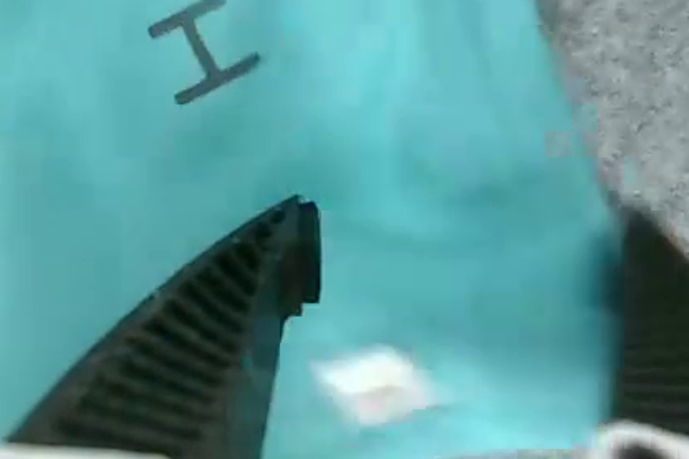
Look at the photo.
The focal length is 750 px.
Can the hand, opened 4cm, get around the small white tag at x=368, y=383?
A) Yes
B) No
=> A)
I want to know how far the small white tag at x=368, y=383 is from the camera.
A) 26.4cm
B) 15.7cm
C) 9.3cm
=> B)
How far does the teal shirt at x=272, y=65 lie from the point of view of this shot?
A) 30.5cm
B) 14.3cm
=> B)
